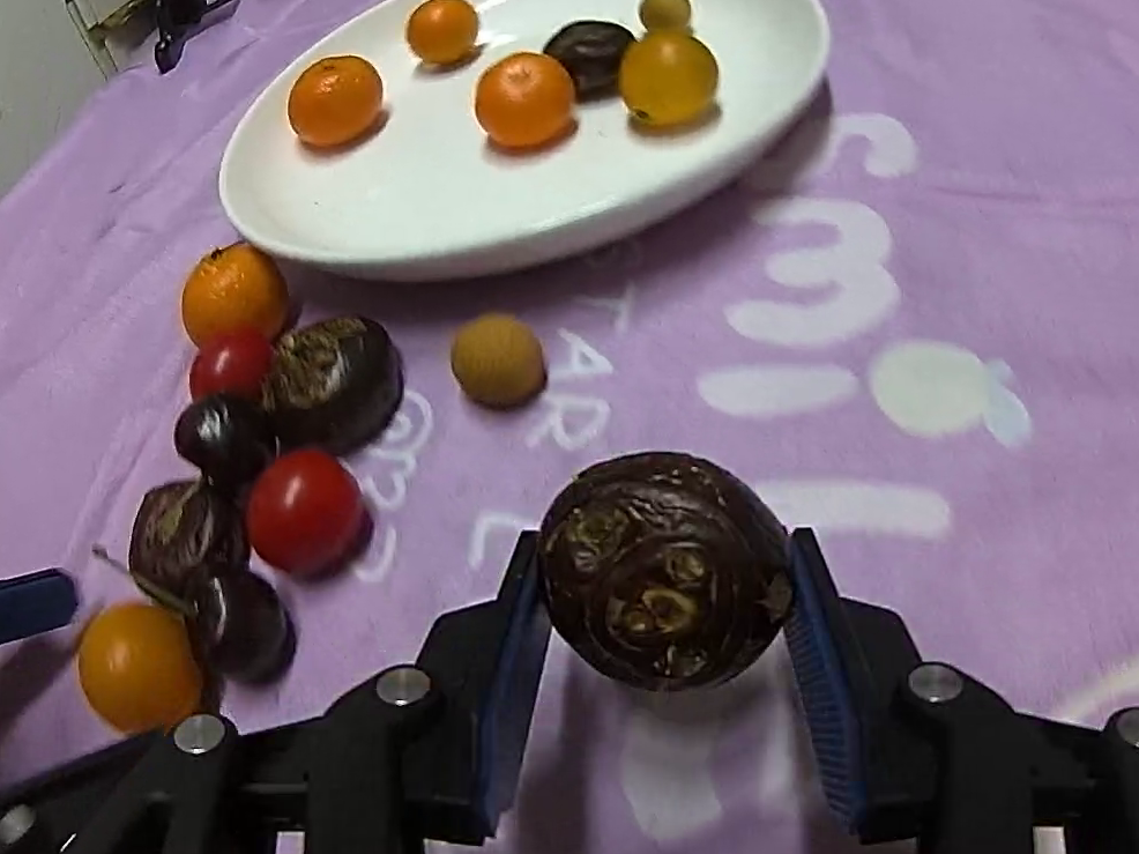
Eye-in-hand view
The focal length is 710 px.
<question>Facing the camera, which way do I nudge the dark wrinkled passion fruit near 662,584 so it gets nearer the yellow-orange fruit near 135,663, my left or right?</question>
<answer>right</answer>
<question>If a plate must go to the left of both the yellow-orange fruit near 135,663 and the dark wrinkled passion fruit near 662,584 in the image, which one must it go beside, the dark wrinkled passion fruit near 662,584 or the yellow-orange fruit near 135,663?</question>
<answer>the yellow-orange fruit</answer>
